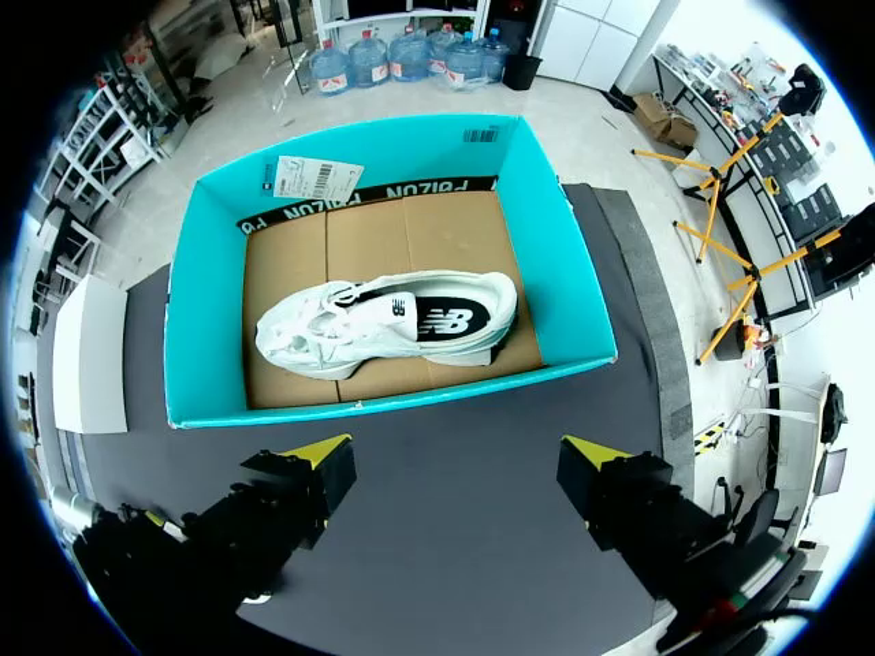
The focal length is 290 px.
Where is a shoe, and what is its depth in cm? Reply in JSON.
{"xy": [445, 317], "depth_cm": 30.3}
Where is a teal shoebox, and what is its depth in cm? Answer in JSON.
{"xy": [439, 153], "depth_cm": 29.9}
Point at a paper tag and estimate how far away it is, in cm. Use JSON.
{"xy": [302, 176], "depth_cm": 27.5}
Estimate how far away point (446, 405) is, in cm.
33.5
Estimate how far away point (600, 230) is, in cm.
41.4
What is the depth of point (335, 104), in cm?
136.4
